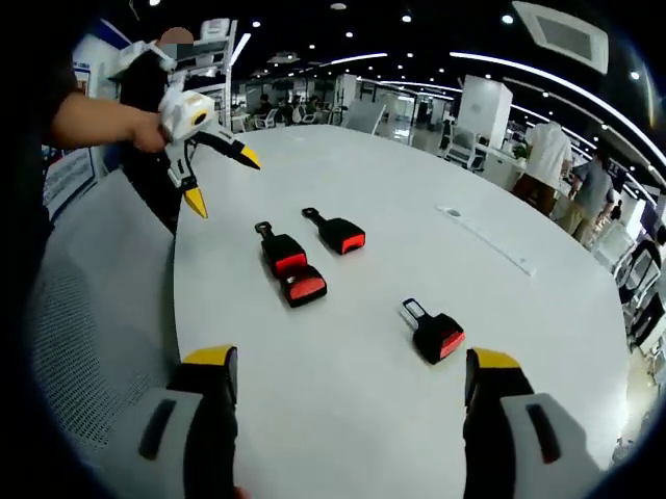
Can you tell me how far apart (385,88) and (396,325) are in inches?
272.25

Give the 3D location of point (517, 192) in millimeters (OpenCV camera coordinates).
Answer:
(2364, -820, 2143)

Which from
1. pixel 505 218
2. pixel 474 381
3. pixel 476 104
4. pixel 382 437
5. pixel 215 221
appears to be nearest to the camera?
pixel 474 381

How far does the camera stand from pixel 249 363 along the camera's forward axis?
0.644 ft

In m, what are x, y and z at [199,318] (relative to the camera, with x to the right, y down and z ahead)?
(-0.177, 0.081, 0.228)

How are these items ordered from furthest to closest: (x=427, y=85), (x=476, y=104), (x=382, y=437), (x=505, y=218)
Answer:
(x=427, y=85), (x=476, y=104), (x=505, y=218), (x=382, y=437)

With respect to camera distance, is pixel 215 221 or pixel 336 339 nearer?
pixel 336 339

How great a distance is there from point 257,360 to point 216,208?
1.245 feet

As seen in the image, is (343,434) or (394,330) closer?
(343,434)

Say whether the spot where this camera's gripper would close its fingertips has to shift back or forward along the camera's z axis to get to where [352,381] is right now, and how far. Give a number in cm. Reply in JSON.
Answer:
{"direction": "forward", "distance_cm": 6.7}

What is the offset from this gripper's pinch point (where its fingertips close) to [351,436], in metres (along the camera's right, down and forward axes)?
(0.006, 0.101, 0.022)

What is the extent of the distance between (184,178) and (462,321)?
441 mm

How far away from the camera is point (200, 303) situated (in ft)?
0.808

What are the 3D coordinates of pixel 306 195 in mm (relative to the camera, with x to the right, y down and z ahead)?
(-80, -138, 505)

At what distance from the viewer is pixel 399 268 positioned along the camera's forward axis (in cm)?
32.7

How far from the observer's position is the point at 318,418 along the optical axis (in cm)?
16.0

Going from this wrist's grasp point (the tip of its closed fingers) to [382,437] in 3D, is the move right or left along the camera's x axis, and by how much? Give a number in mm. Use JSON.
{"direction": "right", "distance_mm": 34}

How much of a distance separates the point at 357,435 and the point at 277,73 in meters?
7.348

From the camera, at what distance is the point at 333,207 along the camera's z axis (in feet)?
1.524

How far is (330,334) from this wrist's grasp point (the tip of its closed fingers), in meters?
0.113

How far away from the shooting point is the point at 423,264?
0.338 metres

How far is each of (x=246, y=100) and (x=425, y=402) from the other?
7.144 meters

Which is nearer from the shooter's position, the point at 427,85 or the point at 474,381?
the point at 474,381

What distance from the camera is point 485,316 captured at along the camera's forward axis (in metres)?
0.257

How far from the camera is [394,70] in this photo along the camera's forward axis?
4.756 metres

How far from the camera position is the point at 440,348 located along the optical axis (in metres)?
0.195

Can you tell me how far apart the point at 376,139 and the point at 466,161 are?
204.9cm
